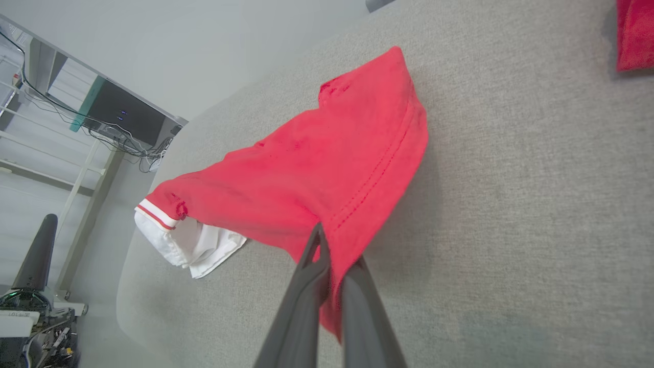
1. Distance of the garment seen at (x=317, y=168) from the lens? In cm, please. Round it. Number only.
19
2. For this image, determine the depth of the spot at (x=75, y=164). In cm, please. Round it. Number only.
229
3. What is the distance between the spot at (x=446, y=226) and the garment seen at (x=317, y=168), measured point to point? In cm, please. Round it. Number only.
10
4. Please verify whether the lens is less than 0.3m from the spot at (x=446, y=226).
Yes.
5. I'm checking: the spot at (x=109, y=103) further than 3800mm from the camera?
No.
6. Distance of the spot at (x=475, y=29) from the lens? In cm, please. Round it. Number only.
21
